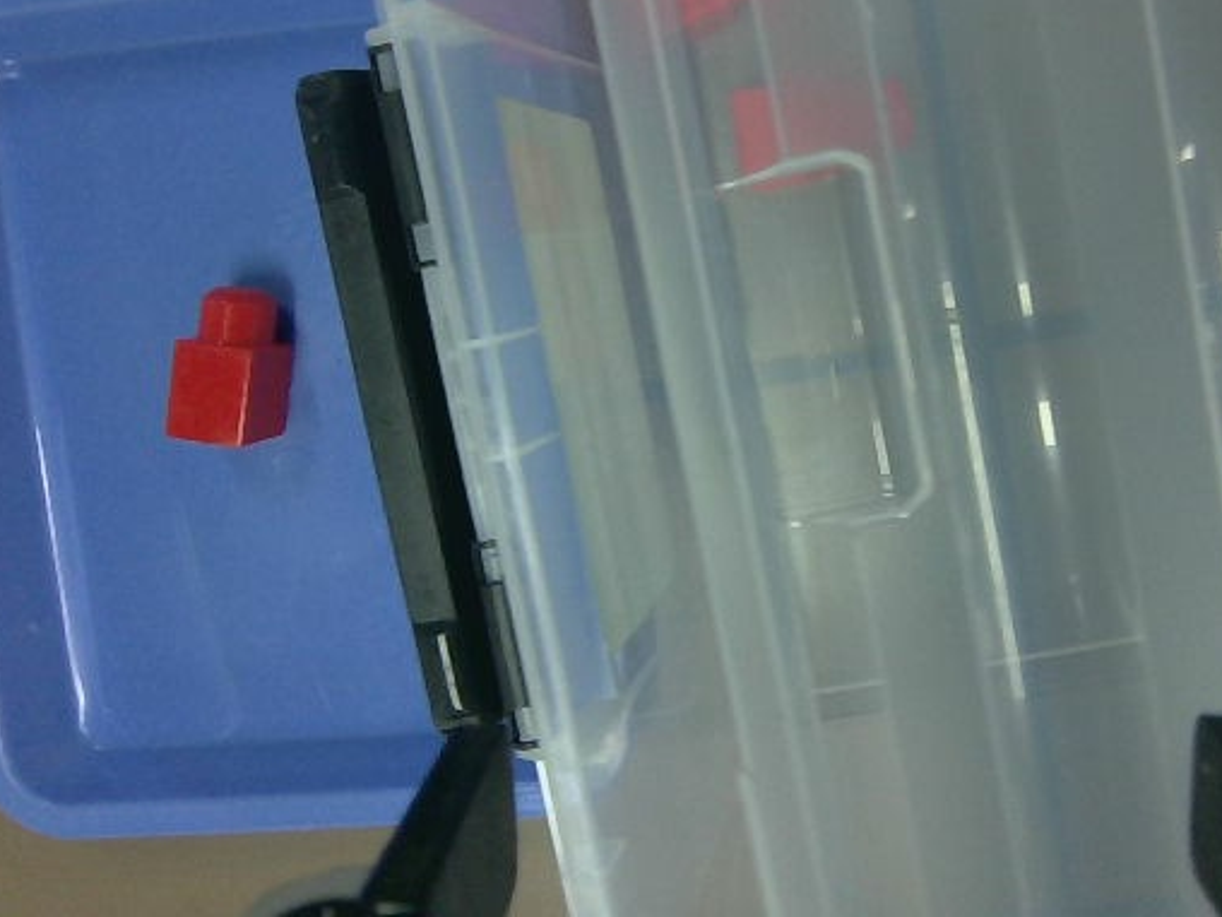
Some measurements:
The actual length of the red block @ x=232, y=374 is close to 6 centimetres.
